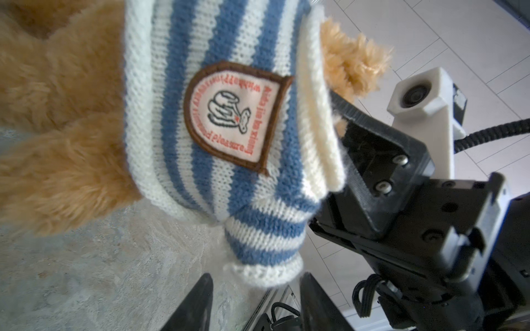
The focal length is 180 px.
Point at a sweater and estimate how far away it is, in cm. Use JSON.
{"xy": [232, 149], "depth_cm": 6.4}
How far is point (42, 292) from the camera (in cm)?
22.6
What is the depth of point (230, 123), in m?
0.064
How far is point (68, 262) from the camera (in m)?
0.260
